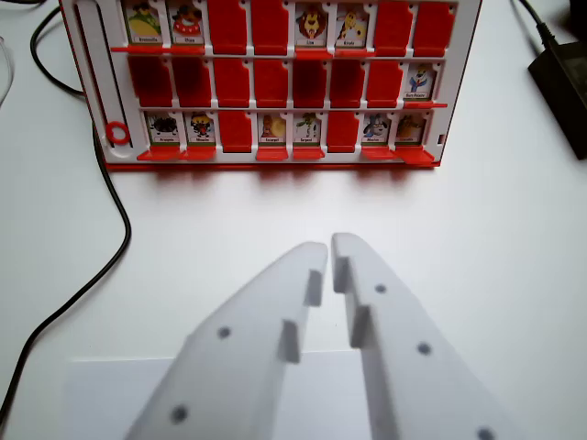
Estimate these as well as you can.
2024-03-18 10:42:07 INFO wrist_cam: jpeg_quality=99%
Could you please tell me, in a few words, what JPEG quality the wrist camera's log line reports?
99%
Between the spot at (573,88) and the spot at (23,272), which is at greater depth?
the spot at (573,88)
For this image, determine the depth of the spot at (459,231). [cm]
29.7 cm
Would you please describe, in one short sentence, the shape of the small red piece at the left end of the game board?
It is shaped like a ring.
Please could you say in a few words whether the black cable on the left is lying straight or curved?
Lying curved
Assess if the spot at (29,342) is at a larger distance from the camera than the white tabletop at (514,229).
no
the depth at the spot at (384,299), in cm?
7.4 cm
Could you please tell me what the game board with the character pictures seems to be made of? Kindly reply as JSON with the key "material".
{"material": "plastic"}
